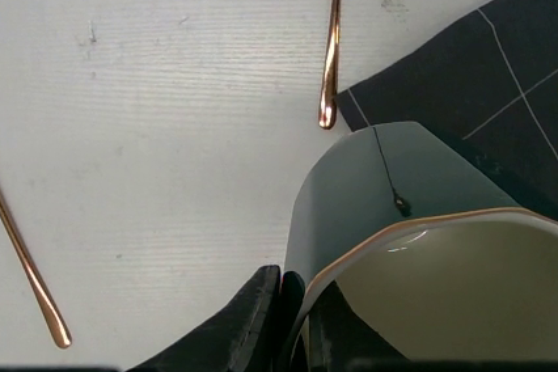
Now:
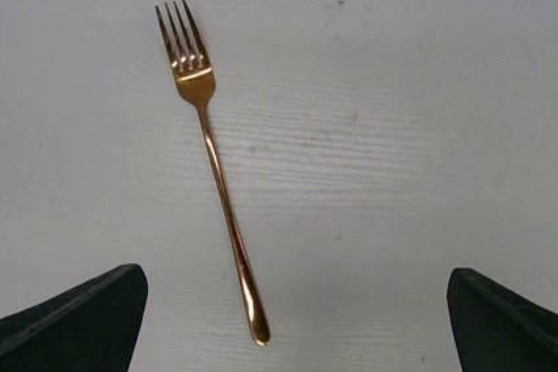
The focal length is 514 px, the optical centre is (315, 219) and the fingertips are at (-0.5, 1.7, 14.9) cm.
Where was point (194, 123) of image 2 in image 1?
out of view
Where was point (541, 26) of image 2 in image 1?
[287, 55]
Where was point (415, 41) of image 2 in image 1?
[169, 75]
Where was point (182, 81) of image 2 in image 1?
out of view
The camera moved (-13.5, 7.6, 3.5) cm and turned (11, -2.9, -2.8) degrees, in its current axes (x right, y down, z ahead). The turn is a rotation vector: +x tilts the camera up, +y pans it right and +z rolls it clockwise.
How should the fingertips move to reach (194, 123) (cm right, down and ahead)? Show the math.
In image 1: out of view, so can't triangulate
Depth ≈ 31.4 cm
Right of the camera = (x − centre x) × depth / focal length = (194 − 315) × 31.4 / 514 = -7.4 cm
Down from the camera = (y − centre y) × depth / focal length = (123 − 219) × 31.4 / 514 = -5.9 cm
Offset = (right, down, depth) − fingertips = (-7.4, -5.9, 31.4) − (-0.5, 1.7, 14.9) = (-6.9, -7.6, 16.5) cm
Between the fingers? no
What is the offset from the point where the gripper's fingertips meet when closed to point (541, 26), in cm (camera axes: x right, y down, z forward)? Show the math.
In image 1: (287, 55)
Lens distortion: small
With the camera's turn undone = (287, 55) rotated by (-11, 2.9, 2.8) degrees = (319, 158)
Shift in x = 319 − 541 = -222 px
Pixels from centre = 319 − 315 = 4 px
Depth = (focal length × move right − pixels from centre × move ahead) / shift = (514 × (-13.5) − 4 × 3.5) / (-222) = (-6939 − 14) / (-222) = -6953 / (-222) = 31.3 cm
Right of the camera ≈ 13.9 cm
Down from the camera ≈ -11.9 cm
Offset = (right, down, depth) − fingertips = (13.9, -11.9, 31.3) − (-0.5, 1.7, 14.9) = (14.4, -13.6, 16.4) cm
Between the fingers? no
